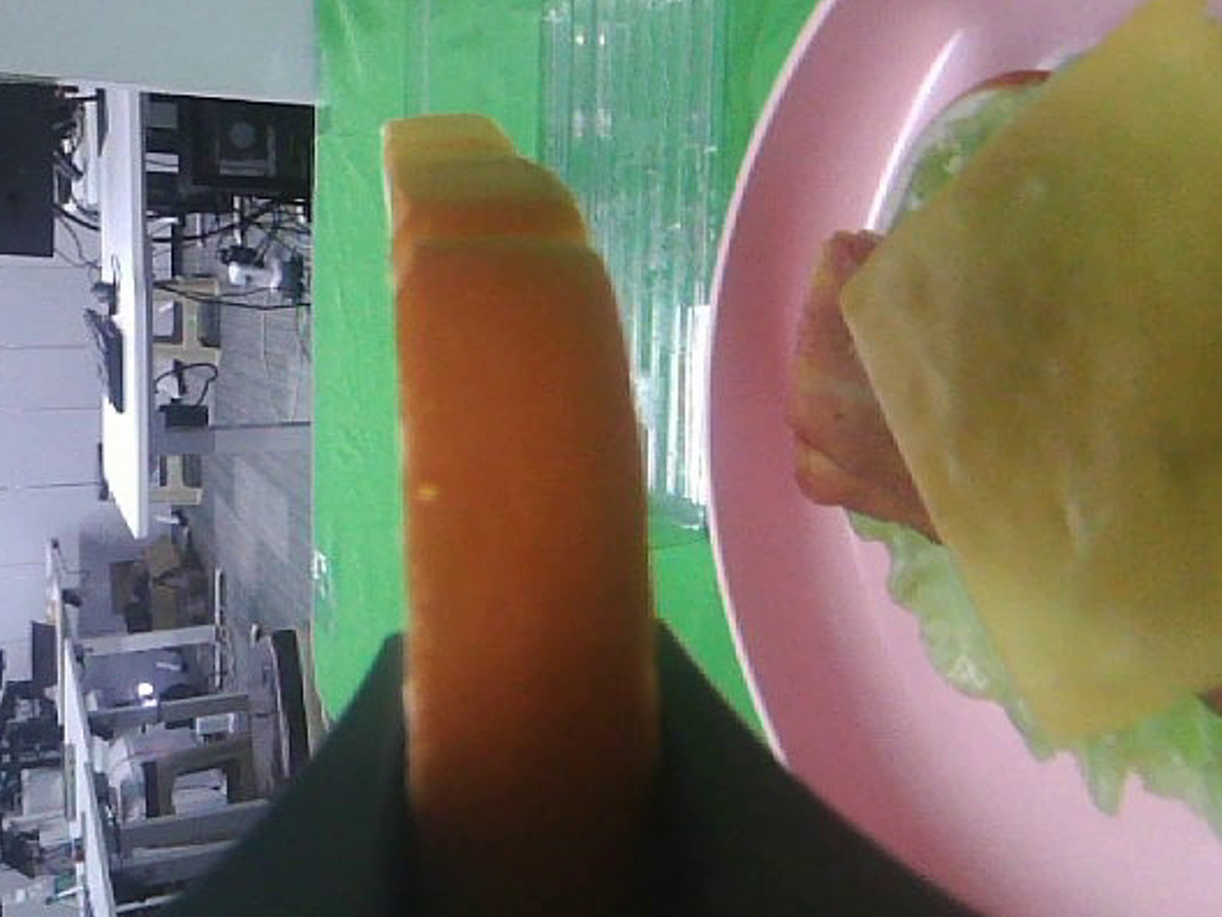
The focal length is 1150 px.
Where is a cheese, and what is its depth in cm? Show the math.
Pixel: (1047, 323)
Edge pixels: (1043, 89), (1043, 725)
Size in pixels = 725 - 89 = 636 px
Real size ~ 10.0 cm
Depth = focal length * real size / size in pixels = 1150 * 10.0 / 636 = 18.1 cm
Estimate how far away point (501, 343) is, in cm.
8.4
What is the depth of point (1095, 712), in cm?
17.5
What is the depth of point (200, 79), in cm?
71.2
